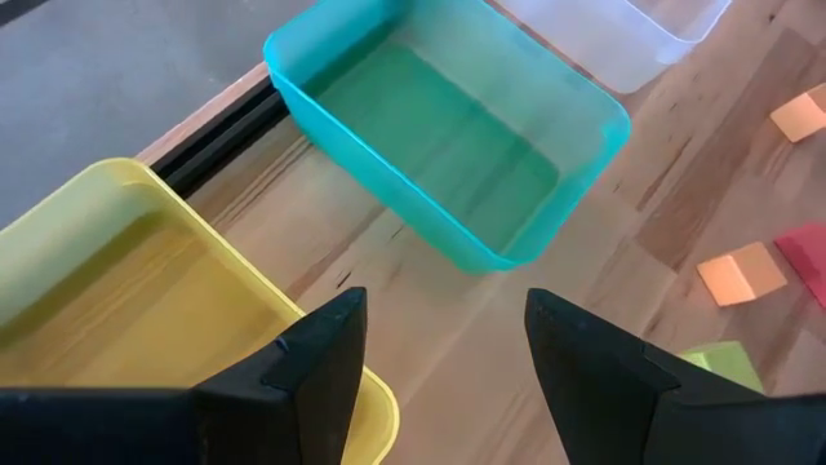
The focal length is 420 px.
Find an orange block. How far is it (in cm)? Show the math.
Position in the image: (741, 275)
Opposite edges: (733, 252), (752, 300)
Size in the image = sqrt((752 - 733)^2 + (300 - 252)^2) = 52 px
Physical size ≈ 3.1 cm
Distance = focal length * physical size / size in the image = 420 * 3.1 / 52 = 25.0 cm
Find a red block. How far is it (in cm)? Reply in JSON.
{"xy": [802, 244], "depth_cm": 29.3}
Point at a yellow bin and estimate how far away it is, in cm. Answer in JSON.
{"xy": [138, 305], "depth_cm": 23.4}
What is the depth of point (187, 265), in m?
0.245
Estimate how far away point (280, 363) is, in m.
0.066
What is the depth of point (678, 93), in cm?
34.0
